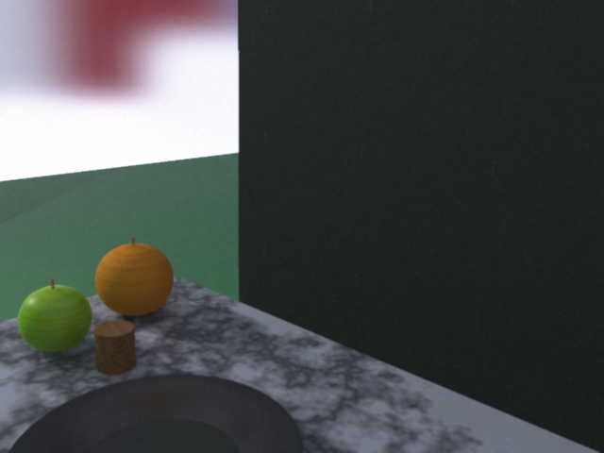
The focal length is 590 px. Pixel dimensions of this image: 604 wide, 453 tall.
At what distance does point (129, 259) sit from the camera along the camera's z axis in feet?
1.949

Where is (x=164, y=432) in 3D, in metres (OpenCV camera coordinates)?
(-0.099, 0.148, 0.423)

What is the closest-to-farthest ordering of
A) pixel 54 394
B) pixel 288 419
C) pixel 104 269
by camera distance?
pixel 288 419, pixel 54 394, pixel 104 269

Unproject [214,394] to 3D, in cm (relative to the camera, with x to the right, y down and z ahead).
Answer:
(-6.8, 13.0, 45.7)

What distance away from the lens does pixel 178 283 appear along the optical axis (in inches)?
28.25

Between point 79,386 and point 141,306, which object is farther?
point 141,306

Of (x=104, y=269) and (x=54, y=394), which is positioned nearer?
(x=54, y=394)

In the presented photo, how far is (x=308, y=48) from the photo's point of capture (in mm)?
694

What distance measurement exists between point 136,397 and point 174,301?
0.218 metres

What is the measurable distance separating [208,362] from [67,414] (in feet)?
0.452

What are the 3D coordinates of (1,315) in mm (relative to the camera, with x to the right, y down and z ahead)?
(-1172, 348, 2295)

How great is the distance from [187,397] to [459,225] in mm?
319

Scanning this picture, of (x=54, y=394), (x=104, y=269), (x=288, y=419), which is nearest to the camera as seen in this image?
(x=288, y=419)

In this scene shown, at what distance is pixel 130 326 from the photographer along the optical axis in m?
0.518

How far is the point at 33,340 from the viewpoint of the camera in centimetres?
51.9

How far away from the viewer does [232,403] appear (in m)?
0.447

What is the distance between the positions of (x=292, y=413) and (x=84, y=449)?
0.497ft

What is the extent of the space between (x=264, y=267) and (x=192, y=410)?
14.99 inches

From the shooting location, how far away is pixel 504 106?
549 millimetres

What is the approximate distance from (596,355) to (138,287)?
43.8 cm

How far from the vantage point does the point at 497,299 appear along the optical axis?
589mm

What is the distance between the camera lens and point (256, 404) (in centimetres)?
44.2

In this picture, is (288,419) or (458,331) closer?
(288,419)
